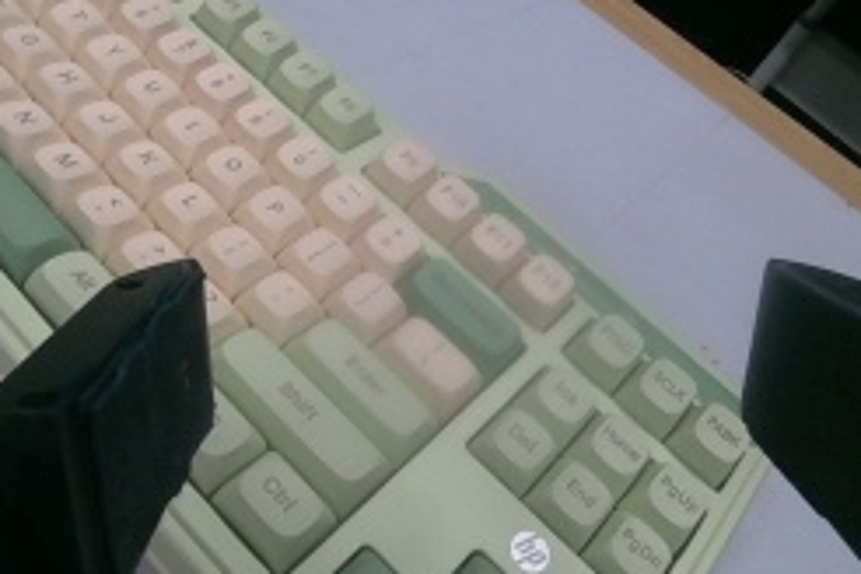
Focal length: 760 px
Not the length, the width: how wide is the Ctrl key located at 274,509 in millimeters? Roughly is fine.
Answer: 22 millimetres
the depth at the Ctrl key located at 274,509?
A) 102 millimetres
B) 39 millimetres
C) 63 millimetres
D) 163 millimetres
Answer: D) 163 millimetres
